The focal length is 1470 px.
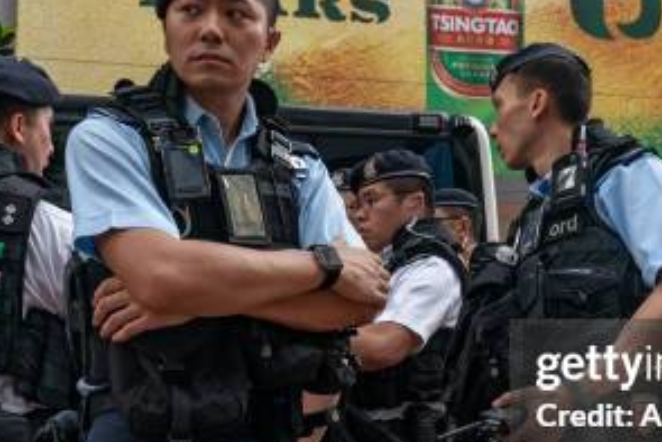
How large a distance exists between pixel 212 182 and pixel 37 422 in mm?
1364

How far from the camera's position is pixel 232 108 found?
3153mm

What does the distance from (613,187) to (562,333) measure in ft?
1.37

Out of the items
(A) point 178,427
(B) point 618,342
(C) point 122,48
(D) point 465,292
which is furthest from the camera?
(C) point 122,48

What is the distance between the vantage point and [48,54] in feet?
94.0

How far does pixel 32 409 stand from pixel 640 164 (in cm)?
178

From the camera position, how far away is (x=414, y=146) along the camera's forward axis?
9.09m

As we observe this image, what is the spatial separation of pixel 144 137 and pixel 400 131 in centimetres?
602

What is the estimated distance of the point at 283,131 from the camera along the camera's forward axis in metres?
3.26

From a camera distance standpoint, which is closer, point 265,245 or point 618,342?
point 265,245

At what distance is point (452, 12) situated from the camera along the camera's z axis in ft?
101

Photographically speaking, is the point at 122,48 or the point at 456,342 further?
the point at 122,48

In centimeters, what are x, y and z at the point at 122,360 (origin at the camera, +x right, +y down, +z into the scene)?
(-40, 27, 285)

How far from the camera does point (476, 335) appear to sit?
14.3ft

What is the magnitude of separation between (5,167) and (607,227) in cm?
166

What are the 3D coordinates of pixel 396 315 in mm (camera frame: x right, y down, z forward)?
(219, 317, 4958)

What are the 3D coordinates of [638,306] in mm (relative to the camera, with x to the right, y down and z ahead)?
(821, 228, 3908)

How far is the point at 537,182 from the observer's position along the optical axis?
168 inches

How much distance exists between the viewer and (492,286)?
434cm

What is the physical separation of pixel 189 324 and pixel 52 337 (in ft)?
4.43

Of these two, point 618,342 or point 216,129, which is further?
point 618,342

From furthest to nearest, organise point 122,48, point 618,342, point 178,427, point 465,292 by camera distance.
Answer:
point 122,48
point 465,292
point 618,342
point 178,427

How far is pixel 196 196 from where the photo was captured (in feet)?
9.64
